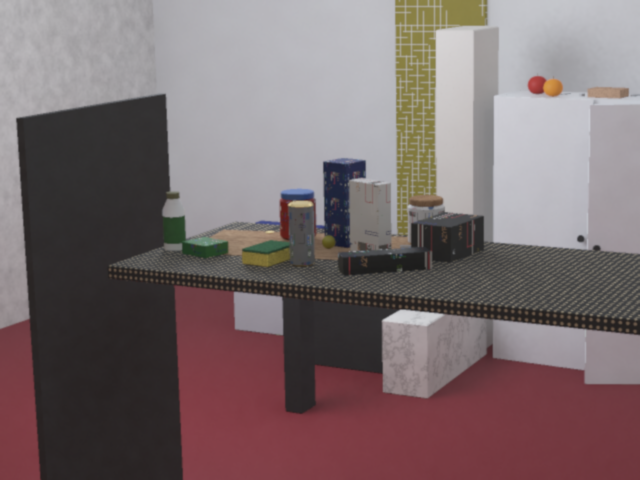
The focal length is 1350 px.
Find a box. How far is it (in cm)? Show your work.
Pixel: (370, 215)
Edge pixels: (369, 179), (370, 249)
Apparent size = sqrt((370 - 369)^2 + (249 - 179)^2) = 70 px
Actual size ≈ 15.2 cm
Depth = focal length * actual size / apparent size = 1350 * 15.2 / 70 = 293.1 cm
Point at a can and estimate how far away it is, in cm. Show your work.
Pixel: (301, 233)
Edge pixels: (300, 201), (302, 266)
Apparent size = sqrt((302 - 300)^2 + (266 - 201)^2) = 65 px
Actual size ≈ 13.8 cm
Depth = focal length * actual size / apparent size = 1350 * 13.8 / 65 = 286.6 cm
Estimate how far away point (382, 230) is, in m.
2.890
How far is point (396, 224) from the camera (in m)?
5.896
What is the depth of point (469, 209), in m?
4.938
